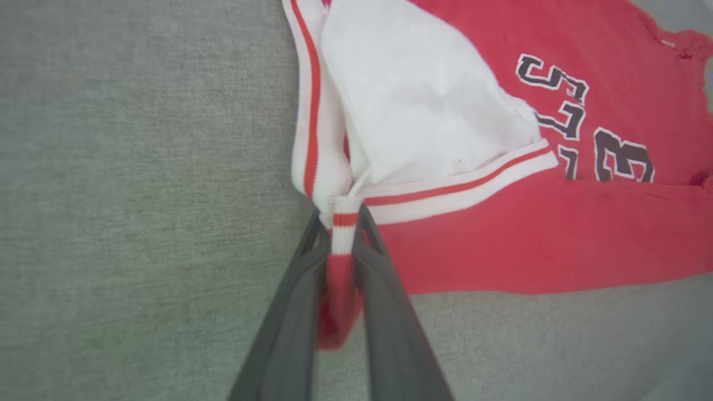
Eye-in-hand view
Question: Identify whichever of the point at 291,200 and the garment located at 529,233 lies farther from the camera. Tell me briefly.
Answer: The garment located at 529,233 is more distant.

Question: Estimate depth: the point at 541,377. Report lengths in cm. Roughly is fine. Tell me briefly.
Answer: Somewhere near 17 centimetres.

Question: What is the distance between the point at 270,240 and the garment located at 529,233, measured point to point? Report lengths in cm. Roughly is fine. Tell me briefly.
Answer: Looks like 15 centimetres.

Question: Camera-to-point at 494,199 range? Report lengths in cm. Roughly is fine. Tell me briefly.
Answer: About 16 centimetres from the camera.

